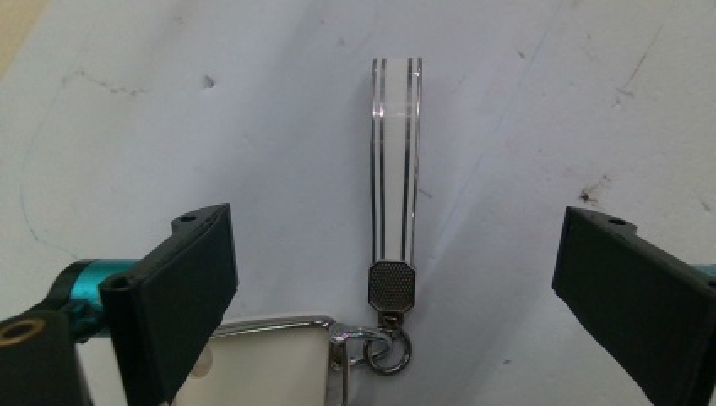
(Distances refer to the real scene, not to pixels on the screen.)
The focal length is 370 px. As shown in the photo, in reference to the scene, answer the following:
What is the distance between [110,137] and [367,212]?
0.382 feet

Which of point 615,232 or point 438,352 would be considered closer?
point 615,232

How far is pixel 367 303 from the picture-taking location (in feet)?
0.450

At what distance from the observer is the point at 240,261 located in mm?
145

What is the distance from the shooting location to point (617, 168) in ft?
0.432

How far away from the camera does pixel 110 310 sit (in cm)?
6.0

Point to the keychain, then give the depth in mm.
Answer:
(390, 286), 128 mm

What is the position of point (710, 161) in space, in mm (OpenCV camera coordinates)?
(124, -15, 128)

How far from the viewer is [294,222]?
144 mm

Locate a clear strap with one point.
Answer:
(394,170)

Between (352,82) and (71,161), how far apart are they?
127mm

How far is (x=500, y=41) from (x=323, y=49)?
0.230ft

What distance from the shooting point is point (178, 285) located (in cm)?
7.3

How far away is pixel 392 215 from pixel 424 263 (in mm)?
24

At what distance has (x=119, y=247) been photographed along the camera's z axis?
0.152 metres

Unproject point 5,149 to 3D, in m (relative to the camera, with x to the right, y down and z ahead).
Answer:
(-0.158, -0.024, 0.163)

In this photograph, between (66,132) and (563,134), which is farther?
(66,132)

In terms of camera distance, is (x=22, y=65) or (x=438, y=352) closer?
(x=438, y=352)

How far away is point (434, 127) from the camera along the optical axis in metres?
0.141
